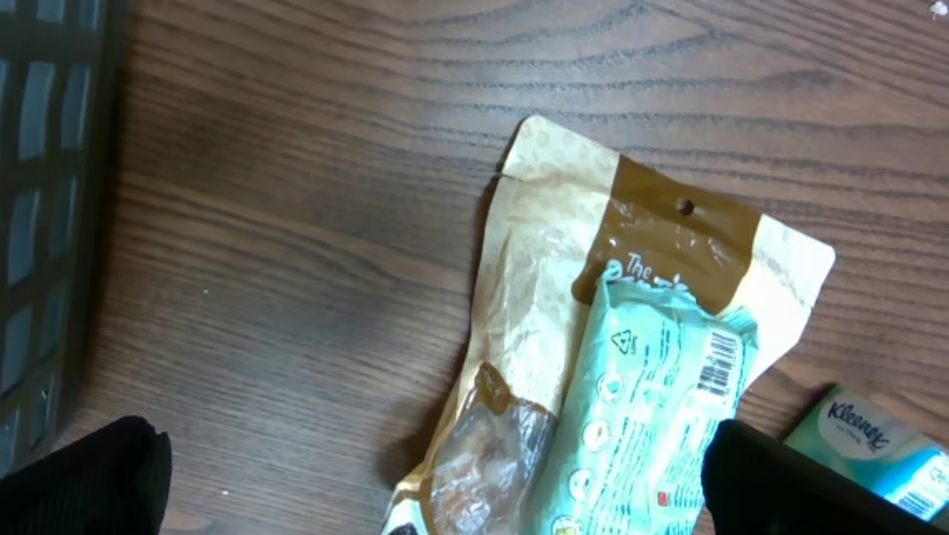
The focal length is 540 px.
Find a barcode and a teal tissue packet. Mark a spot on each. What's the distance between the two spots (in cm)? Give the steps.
Barcode: pixel (721, 357), depth ≈ 21.3 cm
Teal tissue packet: pixel (666, 359), depth ≈ 20.5 cm
Difference in the image plane ≈ 2.6 cm
Depth difference = 21.3 - 20.5 = 0.8 cm
Total distance = √(difference in the image plane² + depth difference²) = √(2.6² + 0.8²) = 2.7 cm
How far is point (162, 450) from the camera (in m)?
0.096
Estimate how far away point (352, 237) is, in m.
0.232
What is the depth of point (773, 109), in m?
0.221
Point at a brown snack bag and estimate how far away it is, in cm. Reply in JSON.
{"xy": [591, 215], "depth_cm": 21.4}
